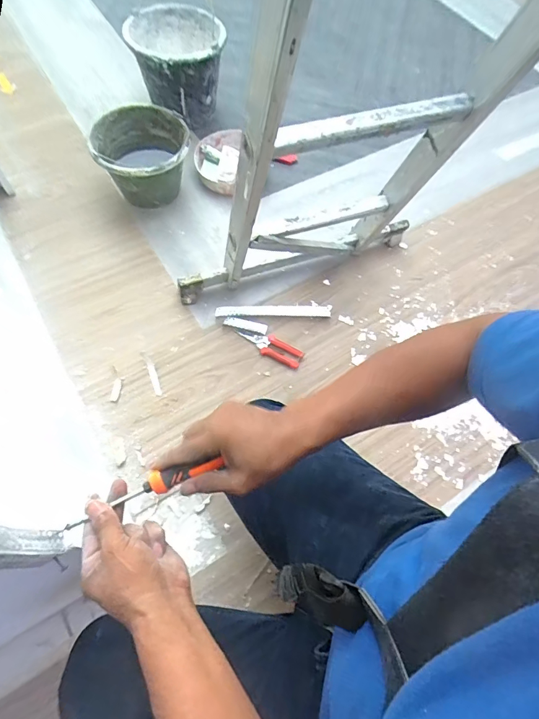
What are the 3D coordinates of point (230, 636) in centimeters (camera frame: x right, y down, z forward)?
(-4.7, 33.4, 49.8)

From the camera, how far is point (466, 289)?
1055 millimetres

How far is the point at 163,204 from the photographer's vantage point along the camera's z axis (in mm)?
1063

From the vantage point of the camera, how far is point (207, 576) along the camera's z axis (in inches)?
29.76

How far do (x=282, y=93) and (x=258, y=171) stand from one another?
0.432 feet

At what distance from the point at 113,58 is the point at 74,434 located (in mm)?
1222

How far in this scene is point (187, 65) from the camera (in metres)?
1.044

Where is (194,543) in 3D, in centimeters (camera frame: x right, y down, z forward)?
(-14.1, 34.7, 78.1)

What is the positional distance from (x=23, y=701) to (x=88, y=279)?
33.20 inches

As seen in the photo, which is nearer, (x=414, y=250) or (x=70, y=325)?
(x=70, y=325)

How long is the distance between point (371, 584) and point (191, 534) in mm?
487

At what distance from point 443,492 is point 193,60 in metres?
1.167

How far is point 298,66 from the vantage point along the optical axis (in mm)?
1282

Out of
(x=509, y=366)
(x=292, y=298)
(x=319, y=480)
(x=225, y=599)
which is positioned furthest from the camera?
(x=292, y=298)

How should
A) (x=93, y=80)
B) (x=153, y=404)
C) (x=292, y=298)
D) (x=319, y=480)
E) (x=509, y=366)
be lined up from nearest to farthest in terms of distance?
(x=509, y=366) < (x=319, y=480) < (x=153, y=404) < (x=292, y=298) < (x=93, y=80)

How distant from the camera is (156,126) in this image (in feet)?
3.501

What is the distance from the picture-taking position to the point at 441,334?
425mm

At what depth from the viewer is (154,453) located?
847 millimetres

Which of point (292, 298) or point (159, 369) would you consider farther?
point (292, 298)

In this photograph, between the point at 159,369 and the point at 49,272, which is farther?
the point at 49,272

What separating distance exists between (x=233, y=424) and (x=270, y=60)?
1.188ft

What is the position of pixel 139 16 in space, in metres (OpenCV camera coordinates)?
(-0.357, -0.943, 1.135)

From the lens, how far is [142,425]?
0.867m
